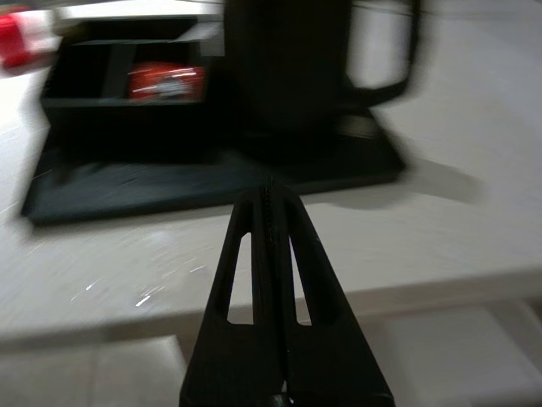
What distance separates the kettle at (295, 61) from the camera, in inches? Round it. Digits only.

13

Say how far the kettle at (295, 61) is from pixel (478, 120). I need it in inches. Round it. Digits only.

9

In terms of distance to the camera, which is greater: pixel (516, 29) or pixel (396, 281)?

pixel (516, 29)

